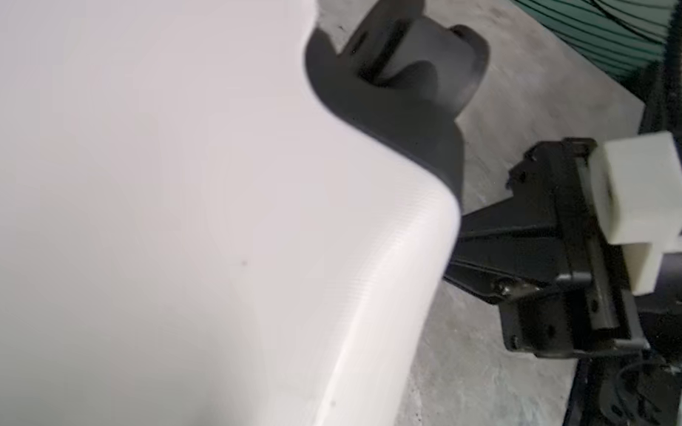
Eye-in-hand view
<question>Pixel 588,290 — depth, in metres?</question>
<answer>0.280 m</answer>
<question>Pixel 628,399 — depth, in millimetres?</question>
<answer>479 mm</answer>
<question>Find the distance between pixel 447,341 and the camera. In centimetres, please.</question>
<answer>42.9 cm</answer>
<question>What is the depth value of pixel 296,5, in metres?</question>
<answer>0.167 m</answer>
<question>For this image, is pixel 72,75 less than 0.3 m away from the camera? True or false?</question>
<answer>true</answer>
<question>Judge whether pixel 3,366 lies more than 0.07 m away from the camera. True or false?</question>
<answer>true</answer>
